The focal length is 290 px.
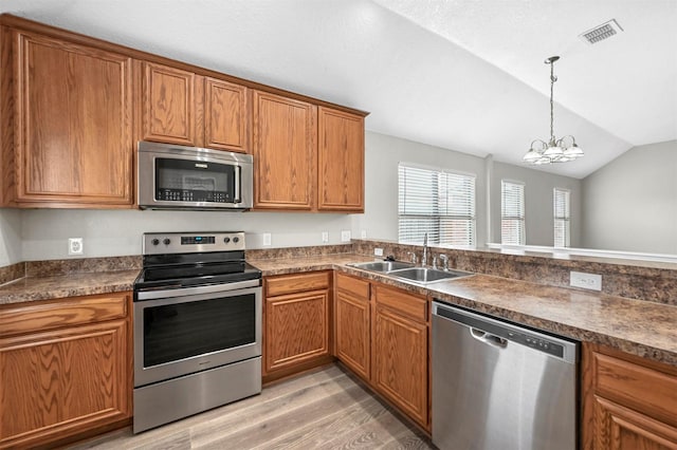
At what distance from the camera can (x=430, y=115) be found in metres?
3.73

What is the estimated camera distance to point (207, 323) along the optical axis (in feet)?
6.51

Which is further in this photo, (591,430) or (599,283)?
(599,283)

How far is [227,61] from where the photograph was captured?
2.29 m

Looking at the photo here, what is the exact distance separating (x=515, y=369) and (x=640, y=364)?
0.40m

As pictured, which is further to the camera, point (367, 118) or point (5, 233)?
point (367, 118)

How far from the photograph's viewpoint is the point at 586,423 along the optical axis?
1.02 m

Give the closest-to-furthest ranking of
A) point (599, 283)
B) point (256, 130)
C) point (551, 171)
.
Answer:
point (599, 283)
point (256, 130)
point (551, 171)

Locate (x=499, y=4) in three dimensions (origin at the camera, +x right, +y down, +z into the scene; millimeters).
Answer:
(1187, -1622, 2109)

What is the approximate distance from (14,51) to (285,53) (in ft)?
5.33

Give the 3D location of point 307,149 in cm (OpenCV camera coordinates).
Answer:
(-30, -72, 272)

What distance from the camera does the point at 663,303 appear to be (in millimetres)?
1268

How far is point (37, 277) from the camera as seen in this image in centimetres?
192

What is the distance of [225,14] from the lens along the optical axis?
1903 millimetres

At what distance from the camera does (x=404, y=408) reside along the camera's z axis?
1.78 metres

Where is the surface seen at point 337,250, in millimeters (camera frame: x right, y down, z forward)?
(-6, 297, 3285)

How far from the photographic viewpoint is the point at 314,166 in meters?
2.77

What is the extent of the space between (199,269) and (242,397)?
3.29ft

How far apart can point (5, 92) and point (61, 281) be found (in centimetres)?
114

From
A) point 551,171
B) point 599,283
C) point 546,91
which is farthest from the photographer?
point 551,171

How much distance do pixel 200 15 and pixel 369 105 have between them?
1.77 m

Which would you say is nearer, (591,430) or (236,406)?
(591,430)

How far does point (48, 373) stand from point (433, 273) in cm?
246
